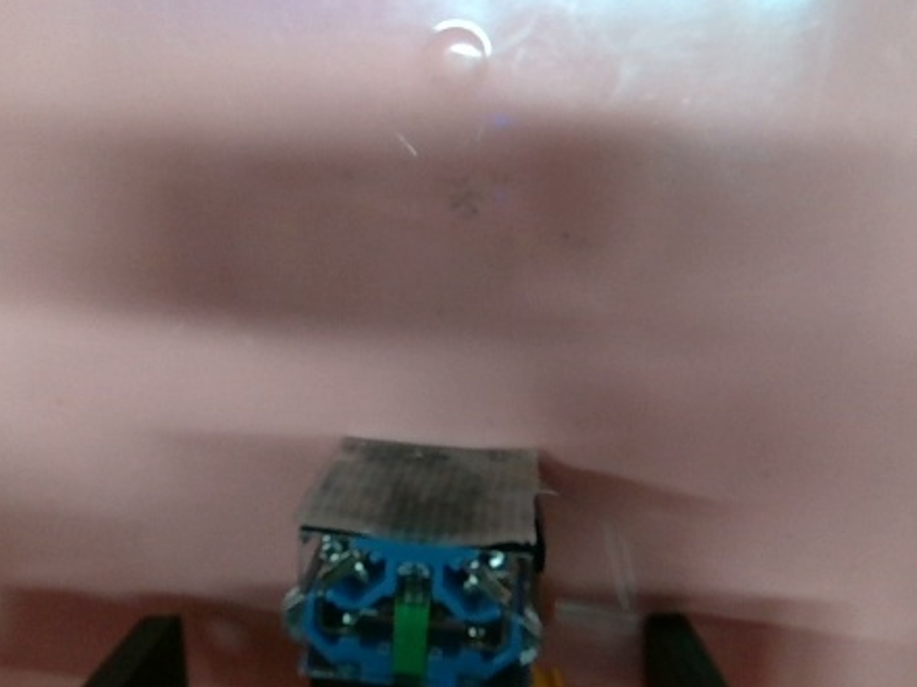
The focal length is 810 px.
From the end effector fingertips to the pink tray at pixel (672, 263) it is 4 inches.
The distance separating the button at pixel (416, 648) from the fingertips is 2 inches.
